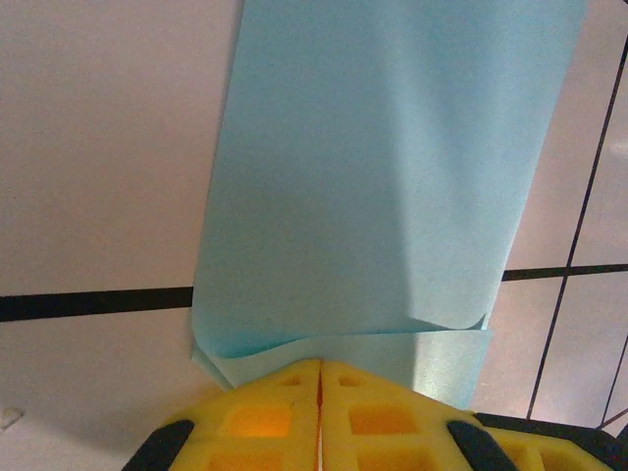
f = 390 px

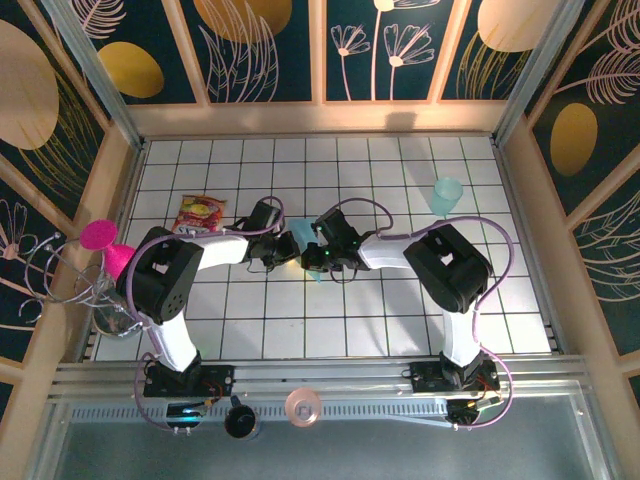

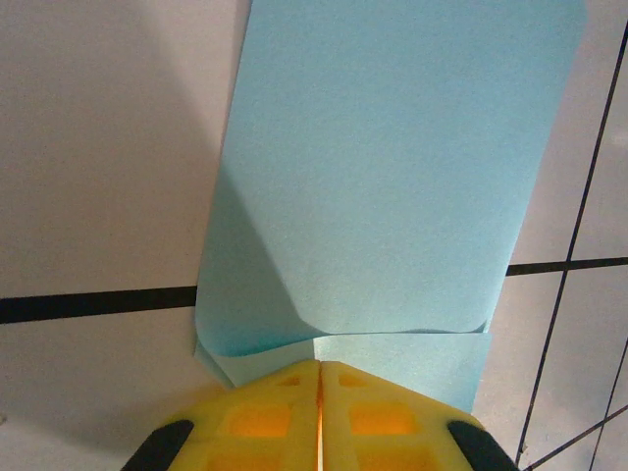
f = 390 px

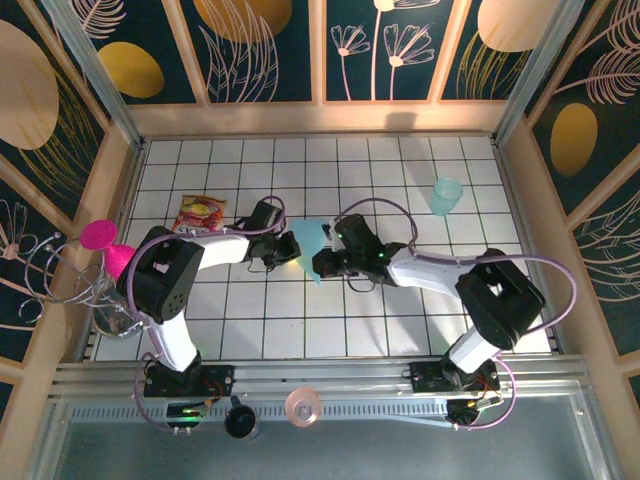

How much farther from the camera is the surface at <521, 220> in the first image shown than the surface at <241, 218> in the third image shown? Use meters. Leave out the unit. 0.053
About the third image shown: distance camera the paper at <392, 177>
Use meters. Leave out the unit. 0.093
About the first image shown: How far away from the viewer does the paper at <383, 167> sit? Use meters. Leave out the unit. 0.089
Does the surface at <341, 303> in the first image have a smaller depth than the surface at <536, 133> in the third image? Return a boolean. True
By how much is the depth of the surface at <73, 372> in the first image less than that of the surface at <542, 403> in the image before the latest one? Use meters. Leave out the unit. 0.111
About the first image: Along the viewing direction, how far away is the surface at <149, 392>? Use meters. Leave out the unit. 0.071
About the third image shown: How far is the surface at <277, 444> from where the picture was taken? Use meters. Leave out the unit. 0.058
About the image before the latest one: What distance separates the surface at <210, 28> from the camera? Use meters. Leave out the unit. 0.064
